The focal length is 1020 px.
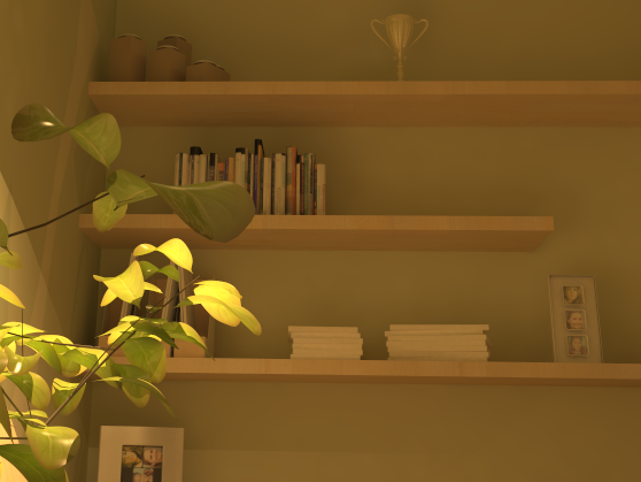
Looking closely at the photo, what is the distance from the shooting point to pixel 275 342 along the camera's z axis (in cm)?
309

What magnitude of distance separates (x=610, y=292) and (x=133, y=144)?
1.54 m

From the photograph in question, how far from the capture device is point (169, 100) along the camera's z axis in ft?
9.82

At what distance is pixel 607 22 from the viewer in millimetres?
3301

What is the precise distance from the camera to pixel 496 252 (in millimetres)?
3145

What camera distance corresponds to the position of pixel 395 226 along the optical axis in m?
2.86

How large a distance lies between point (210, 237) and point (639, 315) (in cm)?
295

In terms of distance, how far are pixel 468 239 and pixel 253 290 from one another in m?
0.67

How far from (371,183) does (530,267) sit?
1.78ft

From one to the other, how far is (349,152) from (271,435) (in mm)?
900

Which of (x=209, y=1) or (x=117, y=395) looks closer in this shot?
(x=117, y=395)

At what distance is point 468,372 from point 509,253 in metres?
0.52

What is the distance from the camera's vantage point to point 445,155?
10.5 ft

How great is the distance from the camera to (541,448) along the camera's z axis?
3.02 metres

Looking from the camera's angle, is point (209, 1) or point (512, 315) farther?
point (209, 1)

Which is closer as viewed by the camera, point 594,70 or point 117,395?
point 117,395

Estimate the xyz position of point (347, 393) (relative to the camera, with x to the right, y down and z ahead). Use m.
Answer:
(0.08, 0.45, 3.06)

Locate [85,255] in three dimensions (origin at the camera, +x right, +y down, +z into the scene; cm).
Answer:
(-68, 4, 295)

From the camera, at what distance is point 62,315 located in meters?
2.70

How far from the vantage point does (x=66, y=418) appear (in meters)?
2.76

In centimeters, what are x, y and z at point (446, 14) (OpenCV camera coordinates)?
(41, -74, 331)
